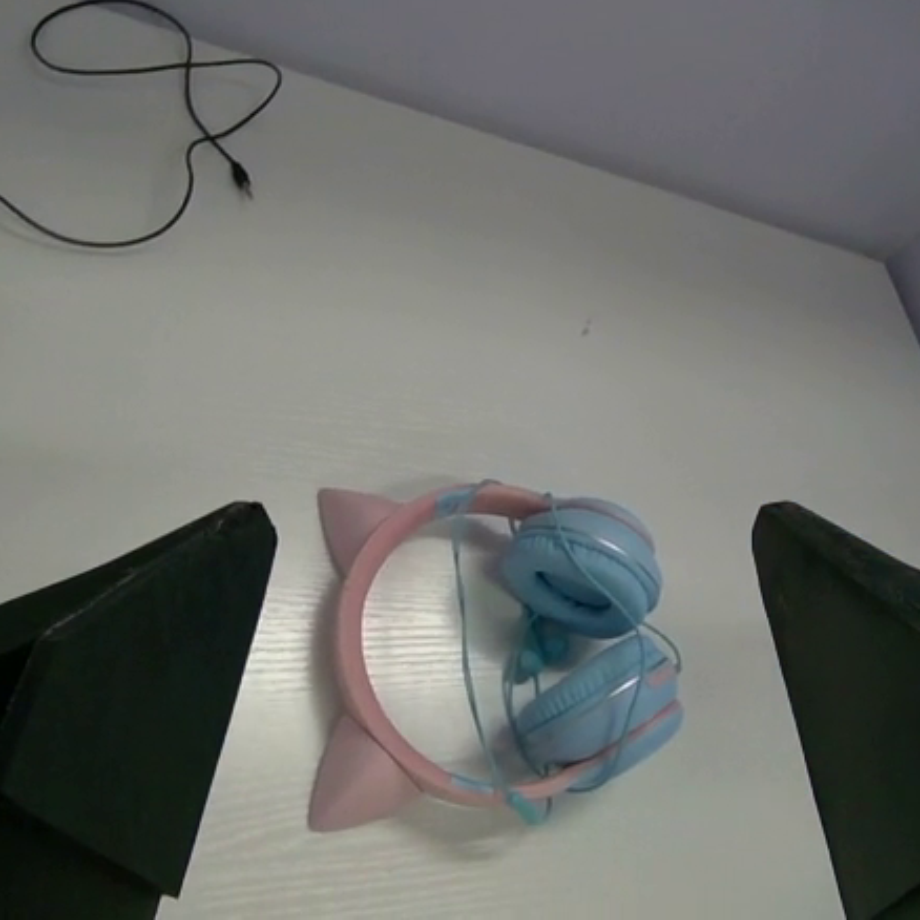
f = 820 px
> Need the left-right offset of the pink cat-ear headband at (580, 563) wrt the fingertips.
My estimate is 2.7cm right.
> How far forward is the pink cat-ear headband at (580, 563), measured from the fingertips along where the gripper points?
The pink cat-ear headband at (580, 563): 13.2cm.
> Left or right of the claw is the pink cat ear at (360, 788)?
Should be left.
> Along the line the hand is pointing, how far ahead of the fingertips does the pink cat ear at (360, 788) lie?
Roughly 2.8cm.
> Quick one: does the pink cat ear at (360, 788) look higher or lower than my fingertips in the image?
The pink cat ear at (360, 788) is lower in the image.
